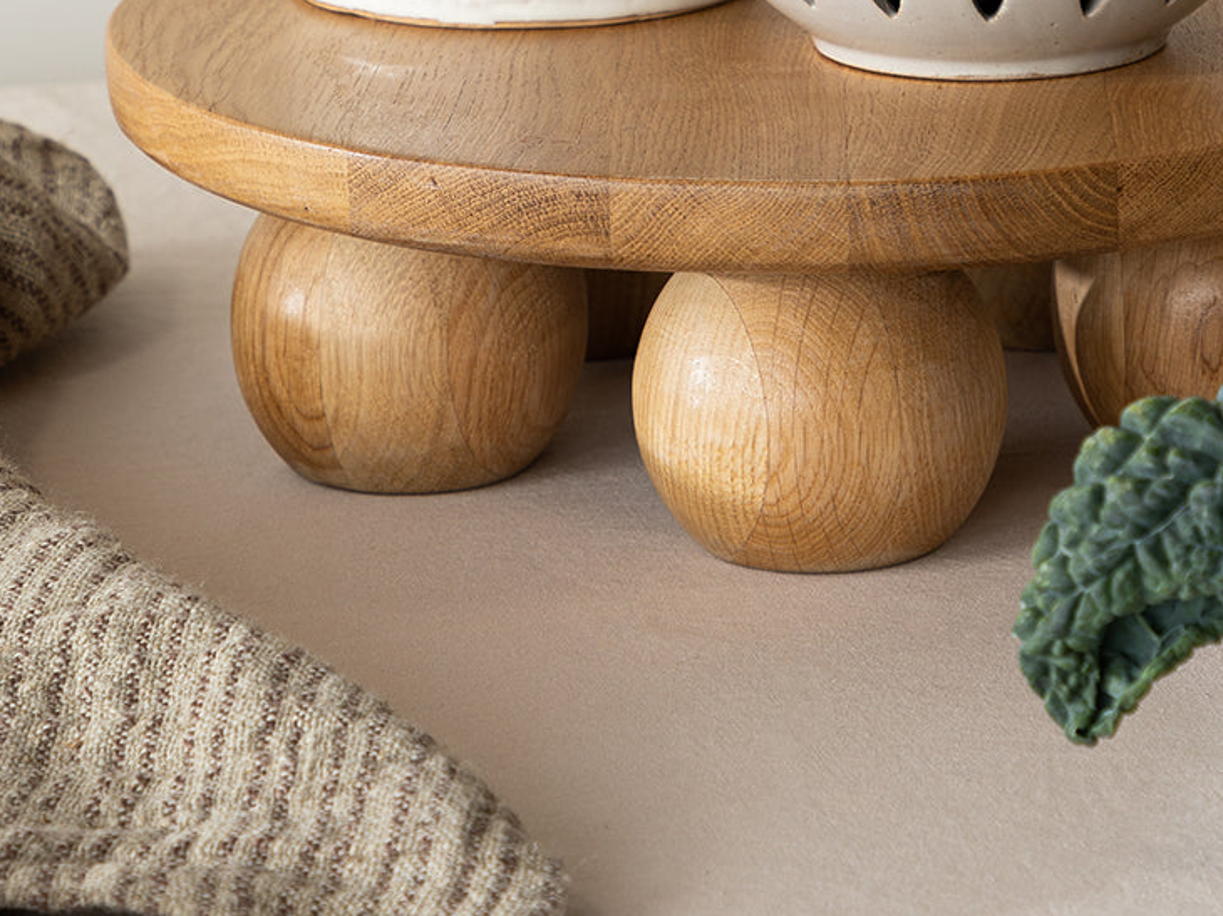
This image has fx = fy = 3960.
How much more remote from the camera is the round wooden ball foot at [820, 412] than the spot at [1078, 674], in centimetres? Answer: roughly 11.6 centimetres
Report the depth value at the spot at [592, 784]. I need it in centimetres. Answer: roughly 67.6 centimetres
In this picture, how far from the camera is the spot at [717, 699], in centimetres? Answer: roughly 70.2 centimetres
Guess how far the spot at [280, 759] is from the lens. I need it in centimetres. Answer: roughly 64.7 centimetres
Estimate, in the real 3D scene, the distance from the round wooden ball foot at [820, 412] to the spot at [1078, 674]. I need it in centimetres. Answer: roughly 12.4 centimetres
